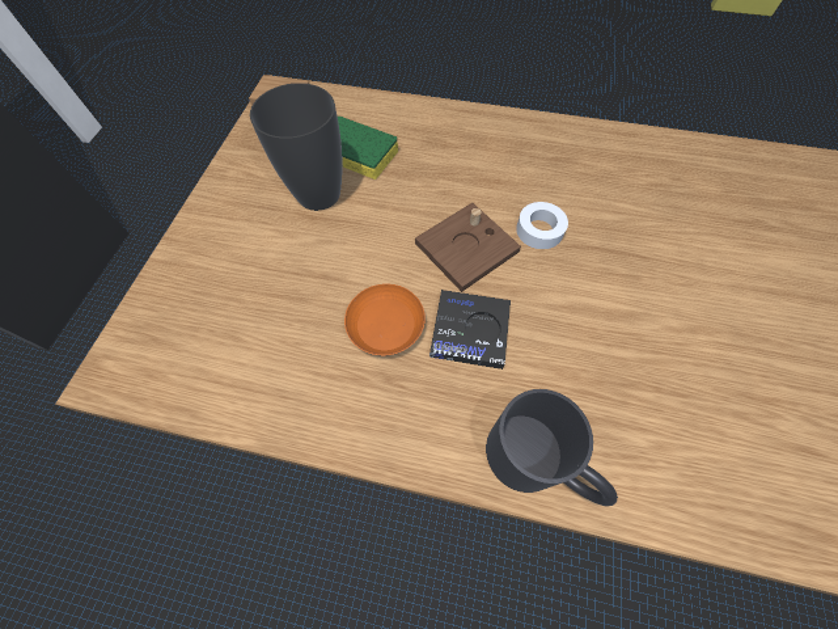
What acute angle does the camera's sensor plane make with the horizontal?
28°
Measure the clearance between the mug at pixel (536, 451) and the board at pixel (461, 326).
4.6 centimeters
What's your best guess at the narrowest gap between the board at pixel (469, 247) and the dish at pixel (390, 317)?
4.9 centimeters
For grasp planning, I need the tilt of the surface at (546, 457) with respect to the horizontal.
0°
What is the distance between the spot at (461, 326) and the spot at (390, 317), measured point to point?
7.7 centimeters
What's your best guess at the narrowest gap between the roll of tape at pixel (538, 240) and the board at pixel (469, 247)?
1.4 centimeters
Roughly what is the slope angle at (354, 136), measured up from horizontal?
0°
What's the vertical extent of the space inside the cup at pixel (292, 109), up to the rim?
11.7 centimeters
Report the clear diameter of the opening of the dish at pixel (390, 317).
8.2 centimeters
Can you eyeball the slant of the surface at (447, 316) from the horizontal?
0°
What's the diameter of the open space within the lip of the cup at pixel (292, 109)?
8.4 centimeters
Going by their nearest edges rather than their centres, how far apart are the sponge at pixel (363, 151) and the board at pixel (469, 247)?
11.5 centimeters
